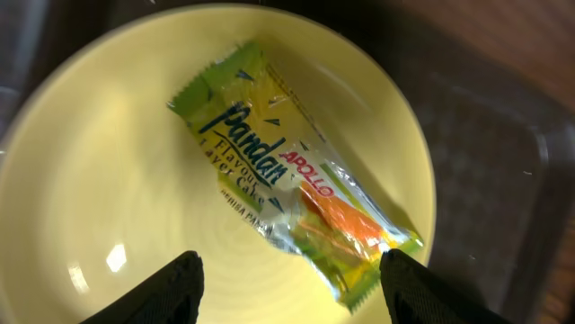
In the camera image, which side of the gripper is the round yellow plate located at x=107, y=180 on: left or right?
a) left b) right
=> a
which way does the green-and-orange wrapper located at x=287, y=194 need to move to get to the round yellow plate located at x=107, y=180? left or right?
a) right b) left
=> b
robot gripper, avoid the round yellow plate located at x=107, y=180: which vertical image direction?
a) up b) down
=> b
